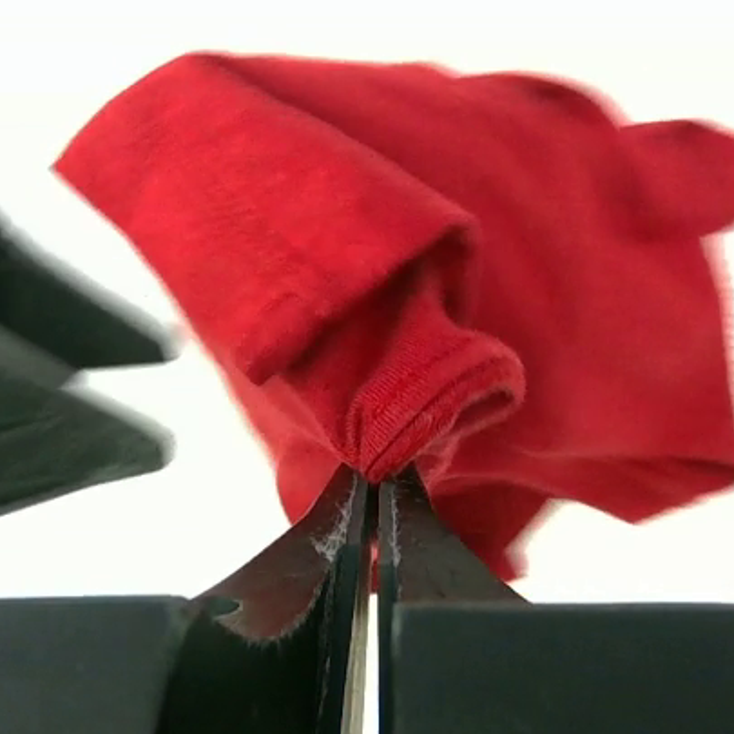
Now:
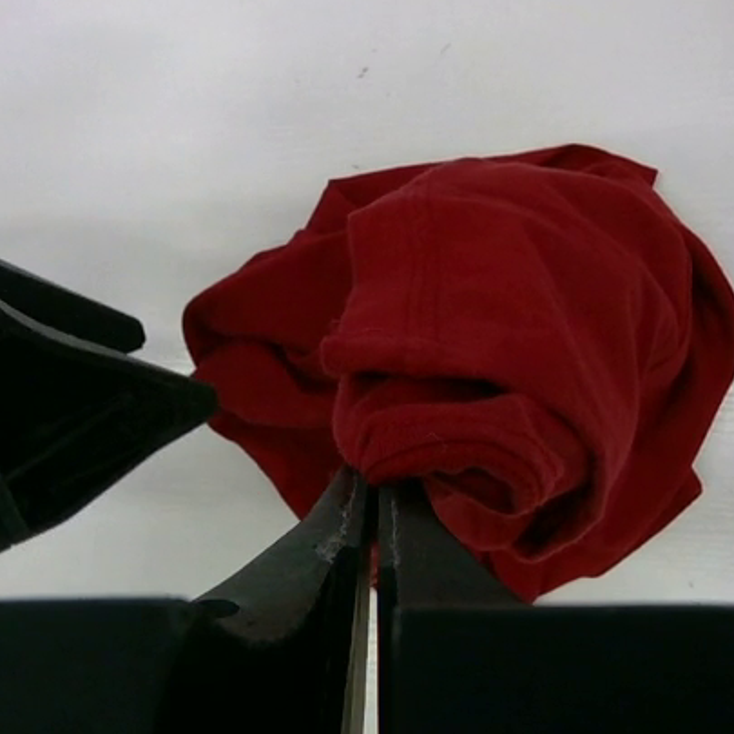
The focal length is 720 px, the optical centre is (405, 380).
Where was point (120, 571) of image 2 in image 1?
[133, 591]
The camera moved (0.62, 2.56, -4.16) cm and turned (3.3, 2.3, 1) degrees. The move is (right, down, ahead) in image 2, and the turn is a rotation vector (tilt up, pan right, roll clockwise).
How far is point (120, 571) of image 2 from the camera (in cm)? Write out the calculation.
Match in image 1: (133, 591)
Lens distortion: small
Without the rotation = (133, 591) rotated by (-3.3, -2.3, -1) degrees = (98, 646)
Parallax in y = 646 - 571 = 75 px
Pixels from centre = 646 - 380 = 266 px
Depth = (focal length * move down - pixels from centre * move ahead) / parallax = (720 * 2.56 - 266 * (-4.16)) / 75 = (1843.2 - (-1106.56)) / 75 = 2949.76 / 75 = 39.3 cm
